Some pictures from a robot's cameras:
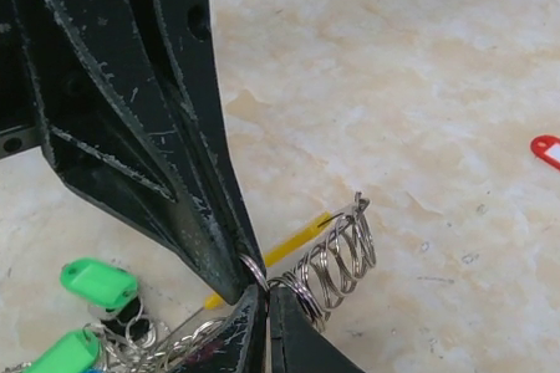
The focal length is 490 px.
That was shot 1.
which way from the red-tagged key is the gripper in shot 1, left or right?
left
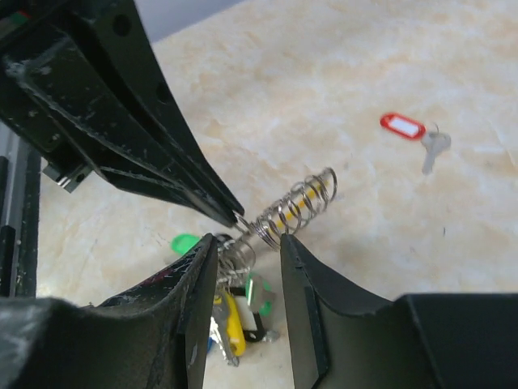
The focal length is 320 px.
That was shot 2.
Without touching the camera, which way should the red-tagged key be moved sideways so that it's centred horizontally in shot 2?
left
